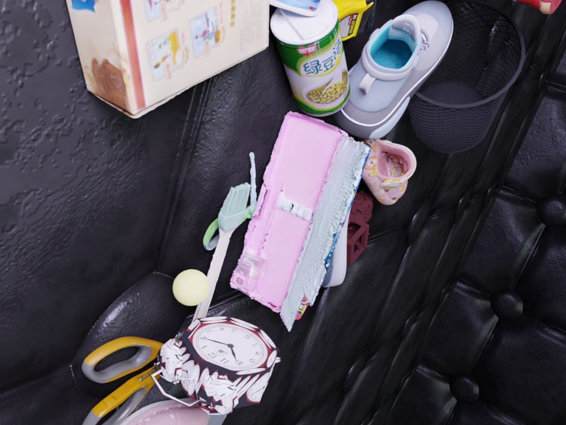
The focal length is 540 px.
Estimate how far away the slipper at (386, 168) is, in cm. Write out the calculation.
Edge pixels: (388, 140), (388, 205)
Actual span parallel to the image plane ≈ 10.8 cm
Span in the image = 205 − 140 = 65 px
Distance = focal length × actual span / span in the image = 540 × 10.8 / 65 = 89.7 cm
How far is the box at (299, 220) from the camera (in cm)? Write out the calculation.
Edge pixels: (331, 124), (270, 309)
Actual span parallel to the image plane ≈ 22.3 cm
Span in the image = √((331 − 270)² + (309 − 124)²) = 195 px
Distance = focal length × actual span / span in the image = 540 × 22.3 / 195 = 61.8 cm
